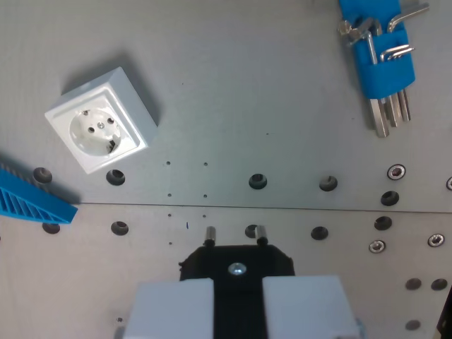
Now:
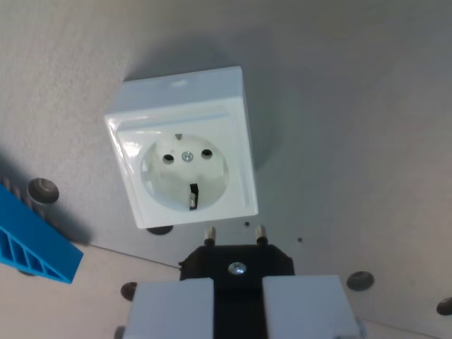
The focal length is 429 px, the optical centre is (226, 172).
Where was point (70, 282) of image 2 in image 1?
[69, 222]
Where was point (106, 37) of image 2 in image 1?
[43, 73]
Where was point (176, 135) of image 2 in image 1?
[83, 112]
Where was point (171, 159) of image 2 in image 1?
[92, 129]
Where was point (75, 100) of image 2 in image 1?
[40, 115]
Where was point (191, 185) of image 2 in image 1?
[110, 141]
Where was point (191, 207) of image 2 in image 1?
[108, 152]
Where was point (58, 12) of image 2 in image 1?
[14, 68]
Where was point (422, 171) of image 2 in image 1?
[259, 95]
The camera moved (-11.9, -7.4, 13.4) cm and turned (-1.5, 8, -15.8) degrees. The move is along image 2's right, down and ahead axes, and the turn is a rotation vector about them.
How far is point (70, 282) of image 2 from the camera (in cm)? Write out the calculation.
Match in image 1: (69, 222)
Lens distortion: small
With the camera's turn undone = (69, 222) rotated by (1.5, -8, 15.8) degrees = (-9, 158)
Parallax in y = 158 - 282 = -124 px
Pixels from centre = 158 - 172 = -14 px
Depth = (focal length · move down - pixels from centre · move ahead) / parallax = (429 · (-7.4) - (-14) · 13.4) / (-124) = (-3174.6 - (-187.6)) / (-124) = -2987 / (-124) = 24.1 cm
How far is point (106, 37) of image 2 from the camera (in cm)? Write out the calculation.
Match in image 1: (43, 73)
Lens distortion: small
With the camera's turn undone = (43, 73) rotated by (1.5, -8, 15.8) degrees = (6, -4)
Parallax in x = 6 - 106 = -100 px
Pixels from centre = 6 - 226 = -220 px
Depth = (focal length · move right - pixels from centre · move ahead) / parallax = (429 · (-11.9) - (-220) · 13.4) / (-100) = (-5105.1 - (-2948)) / (-100) = -2157.1 / (-100) = 21.6 cm
